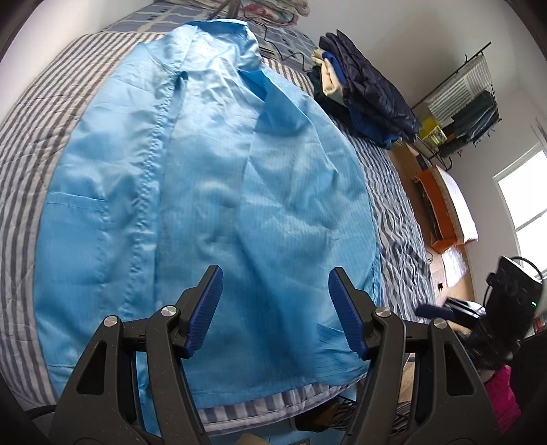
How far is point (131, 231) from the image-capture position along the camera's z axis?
0.16 meters

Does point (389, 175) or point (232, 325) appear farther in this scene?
point (389, 175)

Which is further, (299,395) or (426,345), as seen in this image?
(299,395)

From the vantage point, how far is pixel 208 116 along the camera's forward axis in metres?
0.26

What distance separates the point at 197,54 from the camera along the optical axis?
1.024 feet

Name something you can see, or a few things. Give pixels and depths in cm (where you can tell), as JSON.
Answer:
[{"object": "orange box", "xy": [441, 208], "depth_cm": 130.1}, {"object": "clothes rack", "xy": [468, 99]}, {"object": "large light-blue garment", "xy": [204, 191], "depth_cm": 21.7}, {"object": "striped bed", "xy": [30, 144]}, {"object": "window", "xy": [527, 198]}]

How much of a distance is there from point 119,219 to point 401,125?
22.57 inches

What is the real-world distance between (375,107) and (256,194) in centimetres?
35.3

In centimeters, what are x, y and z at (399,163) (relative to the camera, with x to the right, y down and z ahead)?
(111.7, -47.7, 157.9)

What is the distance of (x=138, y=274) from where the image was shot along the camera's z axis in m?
0.15

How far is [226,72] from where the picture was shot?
1.065ft

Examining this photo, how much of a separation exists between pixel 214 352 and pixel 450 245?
177.8 centimetres

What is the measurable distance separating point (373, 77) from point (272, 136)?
314 mm

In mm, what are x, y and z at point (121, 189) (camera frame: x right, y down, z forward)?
(-152, -28, 171)

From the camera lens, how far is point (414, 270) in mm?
379

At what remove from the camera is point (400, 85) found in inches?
59.66

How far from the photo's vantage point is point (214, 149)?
0.24 metres

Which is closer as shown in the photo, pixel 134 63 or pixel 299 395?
pixel 299 395
